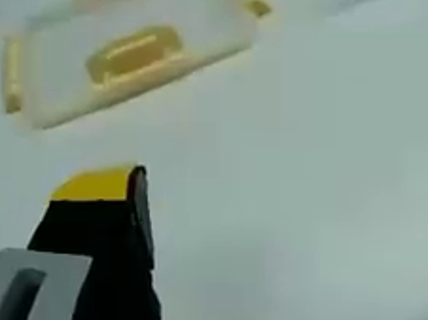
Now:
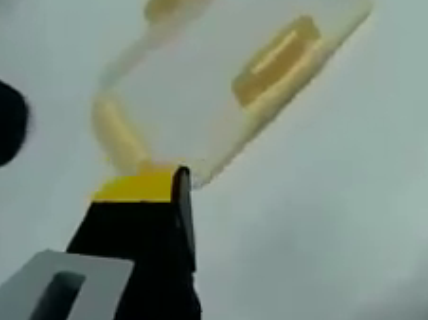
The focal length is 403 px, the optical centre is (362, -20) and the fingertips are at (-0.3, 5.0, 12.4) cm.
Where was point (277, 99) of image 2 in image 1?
[127, 88]
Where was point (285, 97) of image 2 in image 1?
[135, 90]
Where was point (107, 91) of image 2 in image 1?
[28, 33]
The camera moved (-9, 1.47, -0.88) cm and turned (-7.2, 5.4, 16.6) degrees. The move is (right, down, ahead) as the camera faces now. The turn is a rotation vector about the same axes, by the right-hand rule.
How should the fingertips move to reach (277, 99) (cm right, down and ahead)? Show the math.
Same point in image 1: (127, 88)
Lens distortion: too large to triangulate
Estimated depth ≈ 20.1 cm
Right of the camera ≈ -4.4 cm
Down from the camera ≈ 6.2 cm
From the fingertips = (right, down, depth) - fingertips = (-4.4, 6.2, 20.1) - (-0.3, 5.0, 12.4) = (-4.1, 1.2, 7.7) cm
Would closing now pinch that exact spot? no
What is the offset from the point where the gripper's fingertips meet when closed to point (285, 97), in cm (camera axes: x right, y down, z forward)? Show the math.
Same point in image 1: (135, 90)
Lens distortion: too large to triangulate
Estimated depth ≈ 20.5 cm
Right of the camera ≈ -4.1 cm
Down from the camera ≈ 6.2 cm
From the fingertips = (right, down, depth) - fingertips = (-4.1, 6.2, 20.5) - (-0.3, 5.0, 12.4) = (-3.8, 1.2, 8.1) cm
Would closing now pinch that exact spot? no
